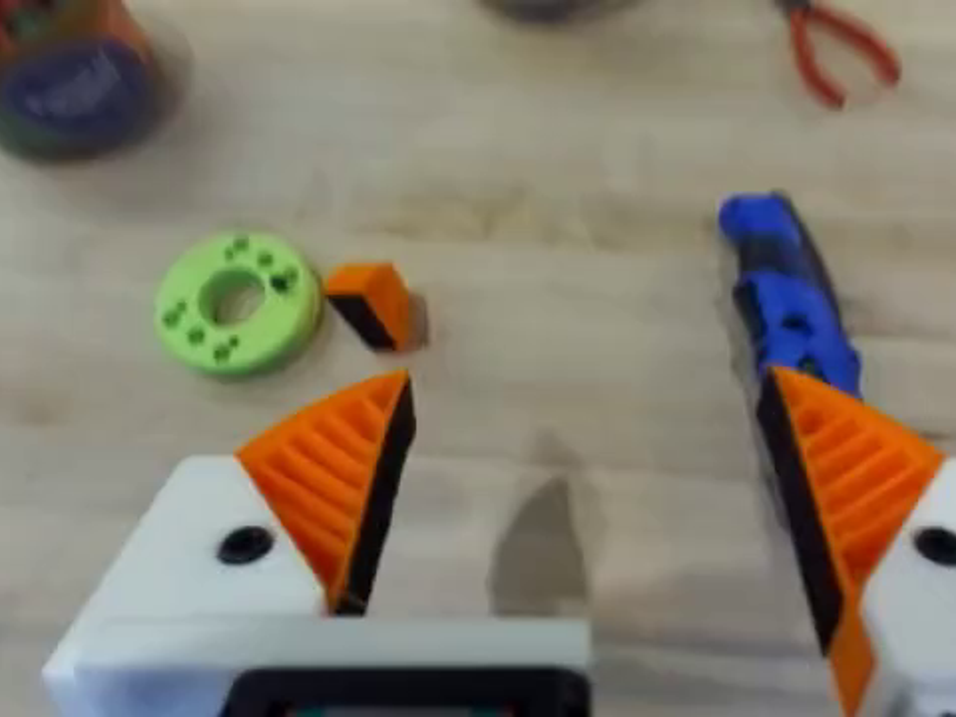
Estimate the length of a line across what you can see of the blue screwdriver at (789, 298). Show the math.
Real span ~ 5.0 cm
Endpoints: (742, 317), (829, 284)
Span in the image = sqrt((829 - 742)**2 + (317 - 284)**2) = 93 px
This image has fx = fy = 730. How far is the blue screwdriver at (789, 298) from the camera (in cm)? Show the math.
Distance = focal length * real span / span in the image = 730 * 5.0 / 93 = 39.2 cm
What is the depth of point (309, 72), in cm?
50.2
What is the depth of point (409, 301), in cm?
42.9
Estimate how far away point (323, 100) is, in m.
0.492
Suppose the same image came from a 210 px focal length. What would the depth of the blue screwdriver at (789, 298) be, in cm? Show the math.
Distance = focal length * real span / span in the image = 210 * 5.0 / 93 = 11.3 cm
